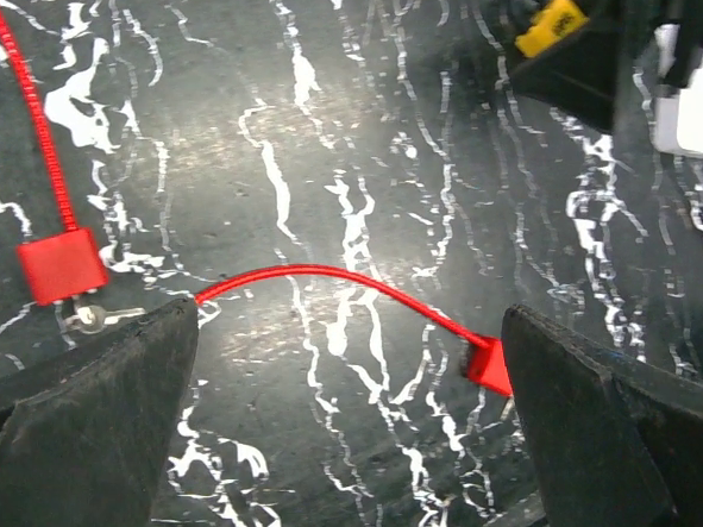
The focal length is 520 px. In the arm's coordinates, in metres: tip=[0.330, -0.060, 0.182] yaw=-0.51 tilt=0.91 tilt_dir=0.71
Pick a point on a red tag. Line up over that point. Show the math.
Red tag: at (62, 265)
Where the gripper would land: (236, 270)
Error right in the picture ≈ -0.088 m
Error up in the picture ≈ 0.006 m
Picture right, in the arm's axes = (cos(yaw), sin(yaw)) = (cos(-0.51), sin(-0.51)) = (0.873, -0.488)
Picture up, in the arm's axes = (-sin(yaw), cos(yaw)) = (0.488, 0.873)
Move = error right × picture right + error up × picture up = -0.088 × (0.873, -0.488) + 0.006 × (0.488, 0.873) = (-0.074, 0.048) m
Target = tip + move = (0.330, -0.060) + (-0.074, 0.048) = (0.256, -0.012) m
Length of the move = √((-0.074)² + 0.048²) = 0.088 m
Lined up before the move (within 0.02 m)? 0.088 ≥ 0.02, so no
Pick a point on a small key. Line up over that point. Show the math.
Small key: at (99, 315)
Where the gripper would land: (236, 270)
Error right in the picture ≈ -0.072 m
Error up in the picture ≈ -0.022 m
Picture right, in the arm's axes = (cos(yaw), sin(yaw)) = (cos(-0.51), sin(-0.51)) = (0.873, -0.488)
Picture up, in the arm's axes = (-sin(yaw), cos(yaw)) = (0.488, 0.873)
Move = error right × picture right + error up × picture up = -0.072 × (0.873, -0.488) + (-0.022) × (0.488, 0.873) = (-0.074, 0.016) m
Target = tip + move = (0.330, -0.060) + (-0.074, 0.016) = (0.256, -0.044) m
Length of the move = √((-0.074)² + 0.016²) = 0.076 m
Lined up before the move (within 0.02 m)? 0.076 ≥ 0.02, so no
